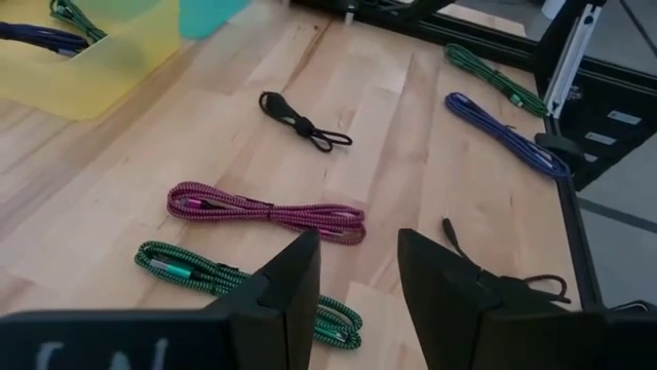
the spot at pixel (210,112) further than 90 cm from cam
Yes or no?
no
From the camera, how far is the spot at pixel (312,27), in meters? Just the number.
0.506
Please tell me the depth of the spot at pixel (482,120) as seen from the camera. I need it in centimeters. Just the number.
40.4
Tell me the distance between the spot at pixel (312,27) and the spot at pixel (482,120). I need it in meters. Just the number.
0.288
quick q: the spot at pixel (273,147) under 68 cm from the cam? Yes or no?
yes
